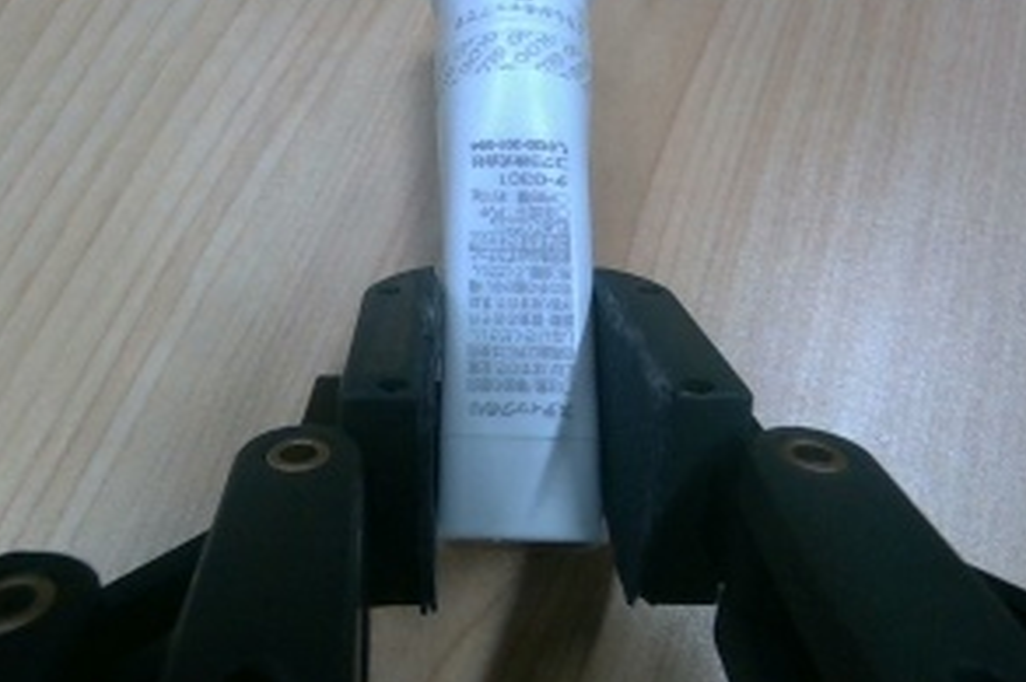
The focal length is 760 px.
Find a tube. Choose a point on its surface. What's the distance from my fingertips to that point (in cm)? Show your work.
Where the fingertips would meet: pixel (506, 362), depth ≈ 11.4 cm
Tube: pixel (516, 222), depth ≈ 9.2 cm
Forward = object depth − fingertip depth = 9.2 − 11.4 = -2.2 cm
Right of the fingertips ≈ -0.1 cm
Down from the fingertips ≈ -1.8 cm
Distance = √(forward² + right² + down²) = √((-2.2)² + (-0.1)² + (-1.8)²) = 2.8 cm
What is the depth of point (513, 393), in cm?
8.8
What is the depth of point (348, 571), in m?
0.058
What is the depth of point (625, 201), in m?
0.123
